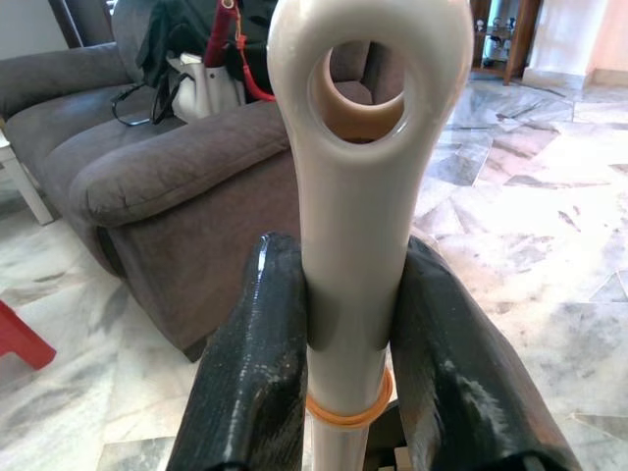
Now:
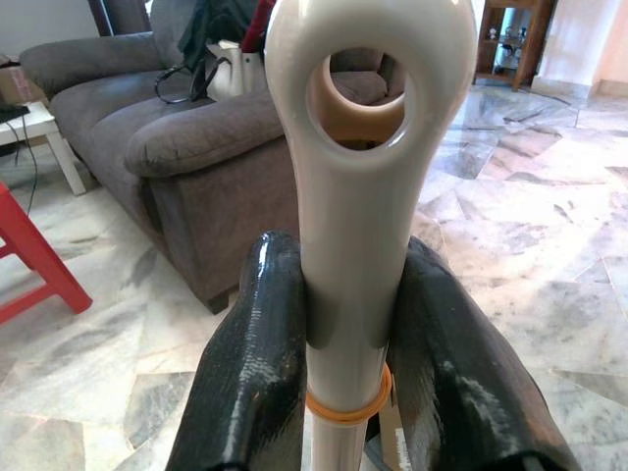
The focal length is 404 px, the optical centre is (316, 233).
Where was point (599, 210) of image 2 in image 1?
[607, 215]
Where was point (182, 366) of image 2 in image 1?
[156, 430]
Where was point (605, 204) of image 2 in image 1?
[613, 208]
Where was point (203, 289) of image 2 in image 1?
[176, 340]
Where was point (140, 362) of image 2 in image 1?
[108, 428]
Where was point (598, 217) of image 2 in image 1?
[607, 223]
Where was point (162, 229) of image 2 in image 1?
[126, 274]
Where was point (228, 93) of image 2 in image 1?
[194, 112]
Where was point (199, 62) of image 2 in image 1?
[160, 78]
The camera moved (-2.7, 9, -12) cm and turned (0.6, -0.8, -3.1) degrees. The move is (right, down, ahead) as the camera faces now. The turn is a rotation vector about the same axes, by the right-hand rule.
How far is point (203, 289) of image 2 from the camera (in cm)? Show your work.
In image 1: (176, 340)
Lens distortion: small
With the camera's turn undone = (176, 340) rotated by (-0.6, 0.8, 3.1) degrees = (176, 336)
Parallax in y = 336 − 289 = 47 px
Pixels from centre = 336 − 233 = 103 px
Depth = (focal length × move down − pixels from centre × move ahead) / parallax = (404 × 9 − 103 × (-12)) / 47 = (3636 − (-1236)) / 47 = 4872 / 47 = 103.7 cm
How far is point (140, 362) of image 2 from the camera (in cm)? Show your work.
In image 1: (108, 428)
Lens distortion: small
With the camera's turn undone = (108, 428) rotated by (-0.6, 0.8, 3.1) degrees = (104, 420)
Parallax in y = 420 − 362 = 58 px
Pixels from centre = 420 − 233 = 187 px
Depth = (focal length × move down − pixels from centre × move ahead) / parallax = (404 × 9 − 187 × (-12)) / 58 = (3636 − (-2244)) / 58 = 5880 / 58 = 101.4 cm
